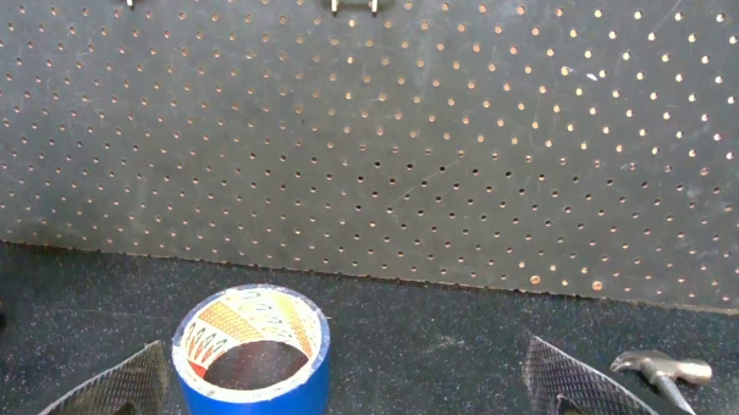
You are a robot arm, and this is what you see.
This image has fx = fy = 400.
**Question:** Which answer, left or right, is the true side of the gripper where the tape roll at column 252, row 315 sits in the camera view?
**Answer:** Left.

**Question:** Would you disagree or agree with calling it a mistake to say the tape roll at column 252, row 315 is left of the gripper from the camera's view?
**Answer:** Disagree.

